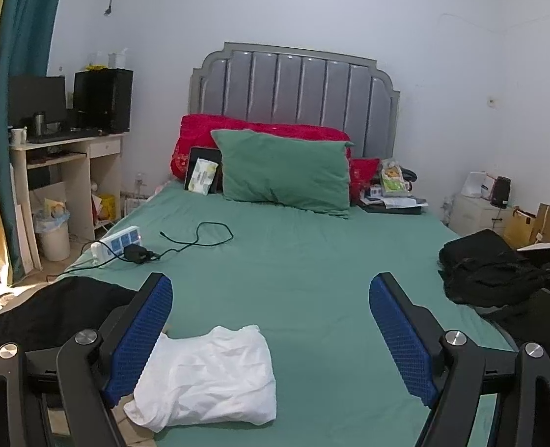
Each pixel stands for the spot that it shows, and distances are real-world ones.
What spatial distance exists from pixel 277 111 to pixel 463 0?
6.010 feet

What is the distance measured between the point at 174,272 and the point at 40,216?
3.892 feet

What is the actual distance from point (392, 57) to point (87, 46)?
2.214 metres

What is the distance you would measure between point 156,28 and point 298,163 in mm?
1420

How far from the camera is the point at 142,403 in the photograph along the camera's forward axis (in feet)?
1.125

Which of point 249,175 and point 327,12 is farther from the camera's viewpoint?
point 327,12

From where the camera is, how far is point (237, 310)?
670 millimetres

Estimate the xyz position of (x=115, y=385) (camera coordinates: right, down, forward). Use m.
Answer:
(-0.049, 0.052, 0.075)

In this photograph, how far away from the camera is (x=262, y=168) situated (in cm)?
136.6

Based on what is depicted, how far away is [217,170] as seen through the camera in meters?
1.477

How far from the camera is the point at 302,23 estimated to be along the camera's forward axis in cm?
166.5

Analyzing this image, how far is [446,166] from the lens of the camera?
204.1cm

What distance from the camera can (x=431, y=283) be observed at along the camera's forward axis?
0.823m

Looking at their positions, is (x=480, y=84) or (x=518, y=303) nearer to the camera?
(x=518, y=303)

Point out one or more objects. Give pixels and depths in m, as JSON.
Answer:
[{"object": "green bed sheet", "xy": [314, 265], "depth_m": 0.896}, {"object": "green pillow", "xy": [285, 172], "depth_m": 1.353}, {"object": "desk", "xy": [68, 157], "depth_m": 1.385}, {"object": "power strip", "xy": [118, 240], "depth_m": 0.775}, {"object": "folded white garment", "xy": [211, 378], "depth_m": 0.424}, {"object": "black garment", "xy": [54, 309], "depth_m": 0.428}]

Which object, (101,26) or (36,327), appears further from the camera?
(101,26)

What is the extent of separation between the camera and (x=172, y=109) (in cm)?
183.6

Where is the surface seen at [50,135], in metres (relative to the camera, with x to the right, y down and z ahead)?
(-1.241, -0.453, 1.281)
